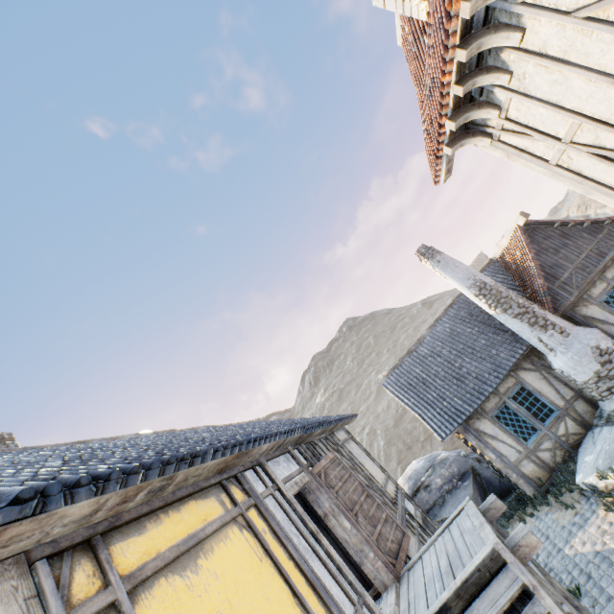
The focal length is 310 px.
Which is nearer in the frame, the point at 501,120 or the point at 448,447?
the point at 501,120

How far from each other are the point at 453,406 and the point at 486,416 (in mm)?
1092

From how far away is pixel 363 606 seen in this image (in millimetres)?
4035

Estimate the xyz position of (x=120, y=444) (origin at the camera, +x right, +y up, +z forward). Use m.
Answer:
(-2.86, -2.11, 4.71)

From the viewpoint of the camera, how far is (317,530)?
4.57 m

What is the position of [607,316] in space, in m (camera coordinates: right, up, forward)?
(9.77, -0.30, 9.98)

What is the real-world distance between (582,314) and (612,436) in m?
3.91

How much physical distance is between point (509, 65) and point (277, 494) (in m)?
6.58

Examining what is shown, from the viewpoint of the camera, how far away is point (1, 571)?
71.5 inches

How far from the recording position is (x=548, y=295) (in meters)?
10.2

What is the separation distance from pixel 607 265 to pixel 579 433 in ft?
18.5

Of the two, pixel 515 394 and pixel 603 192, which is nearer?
pixel 603 192

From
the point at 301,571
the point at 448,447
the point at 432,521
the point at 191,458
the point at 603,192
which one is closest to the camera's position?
the point at 191,458

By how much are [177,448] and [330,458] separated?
167 inches

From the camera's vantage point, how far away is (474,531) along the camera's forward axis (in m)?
4.32

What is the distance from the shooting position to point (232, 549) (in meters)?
3.21

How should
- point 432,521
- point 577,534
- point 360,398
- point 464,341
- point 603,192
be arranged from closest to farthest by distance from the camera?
1. point 603,192
2. point 577,534
3. point 432,521
4. point 464,341
5. point 360,398

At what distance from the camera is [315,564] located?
158 inches

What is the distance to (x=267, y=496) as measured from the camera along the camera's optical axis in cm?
439

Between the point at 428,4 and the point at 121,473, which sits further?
the point at 428,4

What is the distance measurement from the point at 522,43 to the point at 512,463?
11362 millimetres

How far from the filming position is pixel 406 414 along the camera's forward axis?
4903 cm

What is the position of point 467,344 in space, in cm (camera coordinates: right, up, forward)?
(641, -151, 1224)
